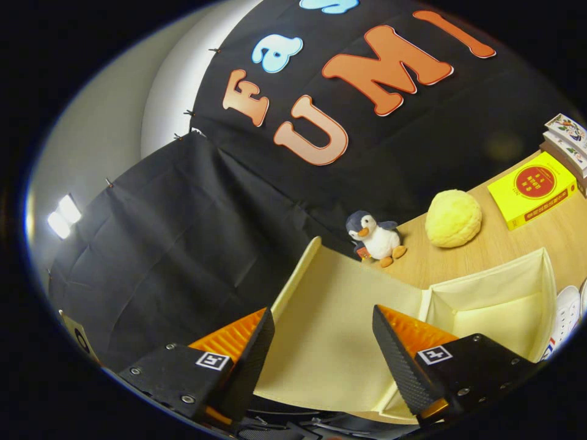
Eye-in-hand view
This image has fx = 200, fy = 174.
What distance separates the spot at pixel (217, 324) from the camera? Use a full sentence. Along the camera's viewing axis, the spot at pixel (217, 324) is 709 millimetres out.
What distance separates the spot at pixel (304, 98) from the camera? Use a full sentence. Along the camera's viewing axis, the spot at pixel (304, 98) is 638 millimetres out.
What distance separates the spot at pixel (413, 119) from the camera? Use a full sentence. Along the camera's viewing axis, the spot at pixel (413, 119) is 489 millimetres out.
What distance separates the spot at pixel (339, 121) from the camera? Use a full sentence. Along the camera's viewing axis, the spot at pixel (339, 121) is 649 millimetres out.
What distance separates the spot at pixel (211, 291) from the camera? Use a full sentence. Along the camera's viewing axis, the spot at pixel (211, 291) is 762 millimetres out.
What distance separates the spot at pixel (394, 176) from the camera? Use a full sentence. Along the camera's viewing axis, the spot at pixel (394, 176) is 694 millimetres out.
